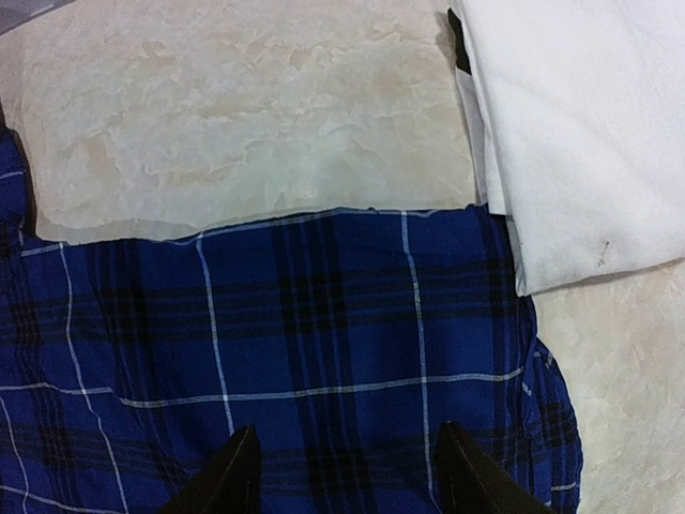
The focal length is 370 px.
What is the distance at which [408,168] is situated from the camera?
0.23 metres

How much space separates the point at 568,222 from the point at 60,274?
0.32 metres

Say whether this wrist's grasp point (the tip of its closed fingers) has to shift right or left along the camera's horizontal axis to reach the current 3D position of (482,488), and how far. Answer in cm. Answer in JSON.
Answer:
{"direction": "right", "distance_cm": 2.6}

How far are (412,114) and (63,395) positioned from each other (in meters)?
0.33

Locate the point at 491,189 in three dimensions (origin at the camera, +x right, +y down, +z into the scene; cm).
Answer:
(8.0, -3.6, 18.6)

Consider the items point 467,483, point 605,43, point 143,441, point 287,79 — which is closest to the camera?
point 467,483

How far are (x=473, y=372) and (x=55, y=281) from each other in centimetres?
29.0

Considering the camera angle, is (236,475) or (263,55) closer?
(236,475)

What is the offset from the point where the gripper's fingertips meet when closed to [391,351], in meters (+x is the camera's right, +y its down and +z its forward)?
(0.026, 0.004, 0.115)

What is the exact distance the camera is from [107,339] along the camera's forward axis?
0.20 meters

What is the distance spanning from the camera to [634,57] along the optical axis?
14.7 cm

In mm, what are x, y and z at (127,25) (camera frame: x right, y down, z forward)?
(-203, -216, 253)

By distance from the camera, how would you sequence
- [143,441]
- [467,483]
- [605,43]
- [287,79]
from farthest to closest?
[287,79], [143,441], [605,43], [467,483]

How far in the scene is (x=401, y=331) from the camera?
0.687 feet

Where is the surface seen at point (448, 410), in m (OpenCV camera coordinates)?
(0.063, 0.093, 0.200)

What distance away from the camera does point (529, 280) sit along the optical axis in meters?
0.18

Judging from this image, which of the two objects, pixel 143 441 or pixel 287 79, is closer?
pixel 143 441

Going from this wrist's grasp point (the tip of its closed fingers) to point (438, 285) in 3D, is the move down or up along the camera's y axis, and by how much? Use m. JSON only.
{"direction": "up", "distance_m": 0.035}

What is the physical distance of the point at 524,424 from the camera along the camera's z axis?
0.645 ft

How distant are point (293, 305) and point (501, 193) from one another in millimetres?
134

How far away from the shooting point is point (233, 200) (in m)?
0.23

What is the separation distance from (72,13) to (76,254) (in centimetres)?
29.3

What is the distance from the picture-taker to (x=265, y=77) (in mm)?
240

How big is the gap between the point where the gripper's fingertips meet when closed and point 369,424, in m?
0.12

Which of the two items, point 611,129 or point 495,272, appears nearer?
point 611,129

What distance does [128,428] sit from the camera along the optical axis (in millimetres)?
195

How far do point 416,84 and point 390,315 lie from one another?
6.37 inches
